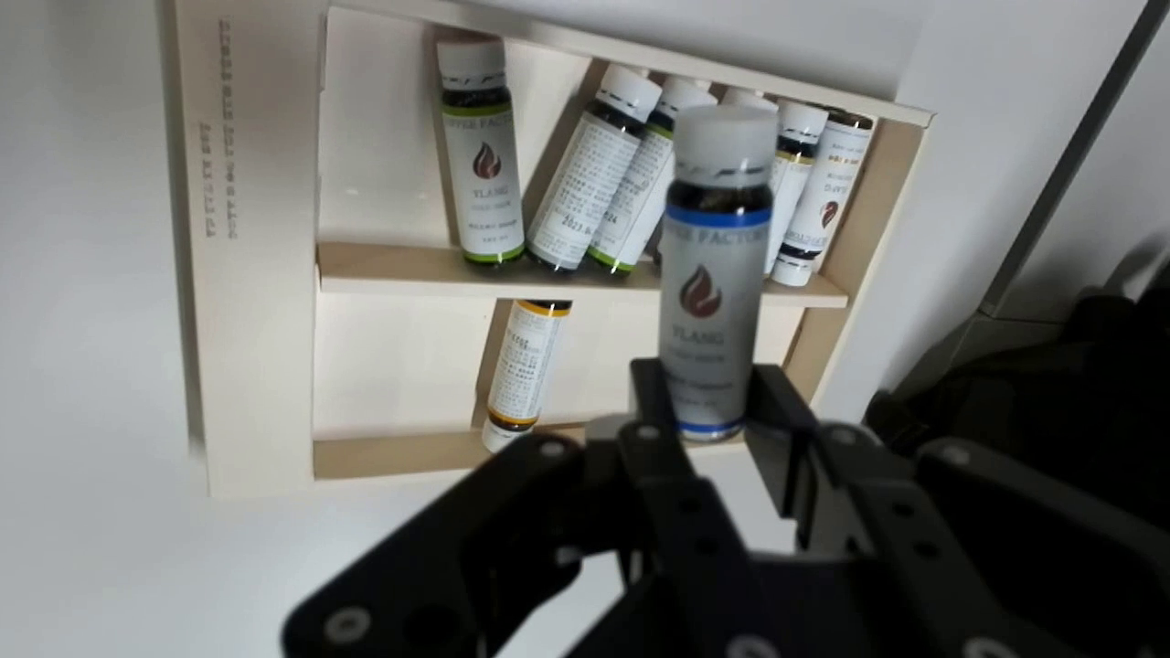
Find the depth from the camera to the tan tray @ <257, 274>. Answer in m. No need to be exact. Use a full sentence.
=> The z-distance from the camera to the tan tray @ <257, 274> is 0.22 meters.
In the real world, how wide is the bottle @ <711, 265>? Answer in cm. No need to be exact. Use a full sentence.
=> A grasp on the bottle @ <711, 265> requires a jaw opening of about 2 centimeters.
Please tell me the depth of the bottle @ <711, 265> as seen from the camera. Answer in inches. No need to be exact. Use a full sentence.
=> The z-distance from the camera to the bottle @ <711, 265> is 6 inches.
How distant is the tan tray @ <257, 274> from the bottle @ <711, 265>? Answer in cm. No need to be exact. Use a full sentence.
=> Taking depth into account, the bottle @ <711, 265> and the tan tray @ <257, 274> are 15 centimeters apart.
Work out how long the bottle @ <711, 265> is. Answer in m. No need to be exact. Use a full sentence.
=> The object referred to as the bottle @ <711, 265> is roughly 0.08 meters long.
